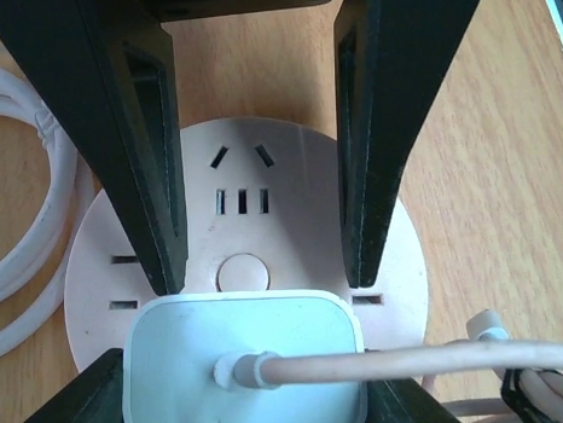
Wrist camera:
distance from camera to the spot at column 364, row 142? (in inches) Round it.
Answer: 4 in
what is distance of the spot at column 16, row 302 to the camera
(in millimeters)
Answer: 153 mm
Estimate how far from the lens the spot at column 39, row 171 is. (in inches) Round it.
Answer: 7 in
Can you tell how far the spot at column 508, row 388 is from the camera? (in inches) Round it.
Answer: 3 in
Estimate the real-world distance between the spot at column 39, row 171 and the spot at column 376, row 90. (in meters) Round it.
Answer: 0.13 m
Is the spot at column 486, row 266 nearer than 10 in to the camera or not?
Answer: yes
